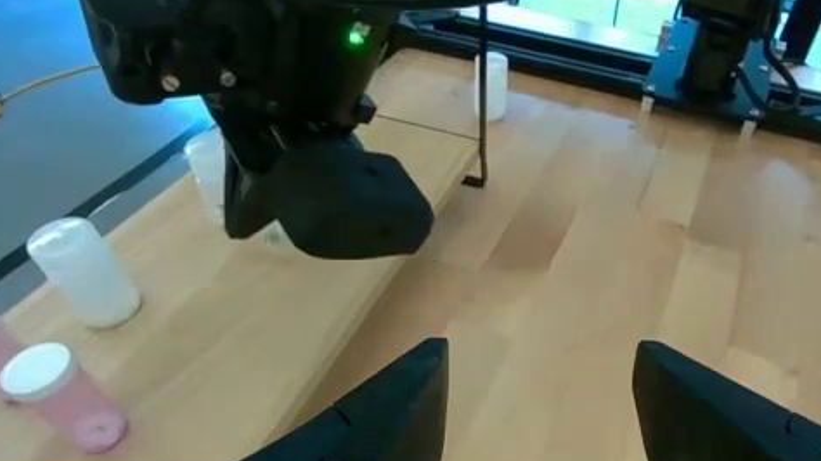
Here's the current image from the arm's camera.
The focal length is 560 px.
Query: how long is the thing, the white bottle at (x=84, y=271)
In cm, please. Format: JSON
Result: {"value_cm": 6.6}
